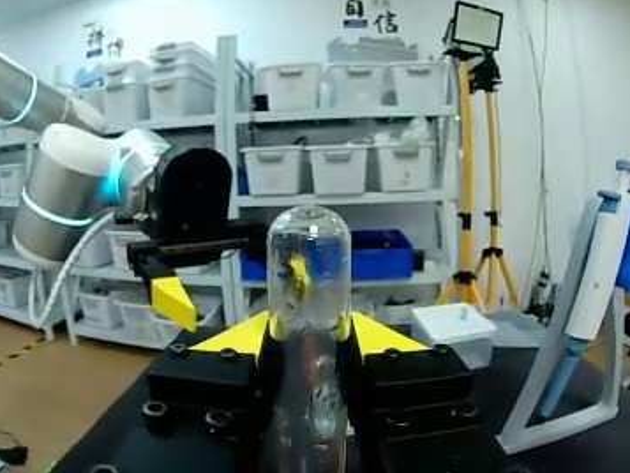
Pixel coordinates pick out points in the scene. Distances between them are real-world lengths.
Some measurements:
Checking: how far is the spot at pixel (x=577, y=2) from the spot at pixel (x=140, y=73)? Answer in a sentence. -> I'd say 10.8 ft.
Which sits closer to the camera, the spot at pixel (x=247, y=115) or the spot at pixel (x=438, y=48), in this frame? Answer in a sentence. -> It's the spot at pixel (x=247, y=115).
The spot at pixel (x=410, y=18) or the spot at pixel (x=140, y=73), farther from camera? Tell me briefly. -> The spot at pixel (x=410, y=18), by depth.
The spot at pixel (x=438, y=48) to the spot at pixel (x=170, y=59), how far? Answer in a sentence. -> It comes to 5.6 ft.
